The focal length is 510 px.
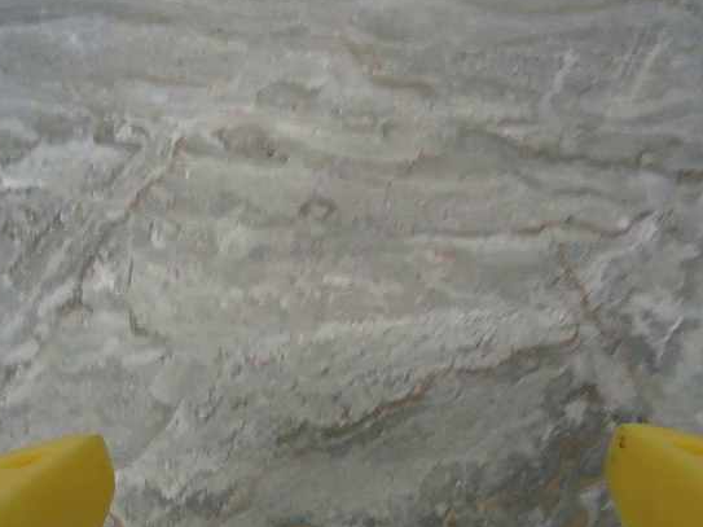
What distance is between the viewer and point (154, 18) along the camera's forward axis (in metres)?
0.294

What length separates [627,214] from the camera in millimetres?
206

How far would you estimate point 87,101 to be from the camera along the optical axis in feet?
0.821

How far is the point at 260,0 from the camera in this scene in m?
0.304

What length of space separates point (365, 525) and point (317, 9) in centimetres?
27.4

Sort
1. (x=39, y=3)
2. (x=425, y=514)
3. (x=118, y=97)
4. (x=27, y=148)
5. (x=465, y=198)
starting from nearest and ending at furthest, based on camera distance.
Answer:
(x=425, y=514), (x=465, y=198), (x=27, y=148), (x=118, y=97), (x=39, y=3)

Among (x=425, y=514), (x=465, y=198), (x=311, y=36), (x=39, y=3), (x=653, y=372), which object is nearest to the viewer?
(x=425, y=514)

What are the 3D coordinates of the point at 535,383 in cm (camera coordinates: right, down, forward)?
(6.0, 3.9, 16.5)

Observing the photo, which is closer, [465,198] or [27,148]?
[465,198]

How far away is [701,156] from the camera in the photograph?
8.83 inches

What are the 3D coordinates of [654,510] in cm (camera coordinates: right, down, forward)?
(4.9, 4.0, 8.1)

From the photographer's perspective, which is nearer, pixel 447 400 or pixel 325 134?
pixel 447 400

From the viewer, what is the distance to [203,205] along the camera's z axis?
21.0 cm

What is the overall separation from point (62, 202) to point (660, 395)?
0.780ft

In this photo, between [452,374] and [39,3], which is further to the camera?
[39,3]

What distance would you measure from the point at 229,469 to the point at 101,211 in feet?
0.400

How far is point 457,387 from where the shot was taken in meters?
0.165

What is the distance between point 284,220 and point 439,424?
0.099 metres

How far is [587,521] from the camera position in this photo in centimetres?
14.2

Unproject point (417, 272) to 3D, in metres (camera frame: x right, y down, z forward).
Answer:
(0.025, 0.003, 0.190)

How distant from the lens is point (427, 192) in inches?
8.40

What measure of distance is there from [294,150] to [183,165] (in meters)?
0.050
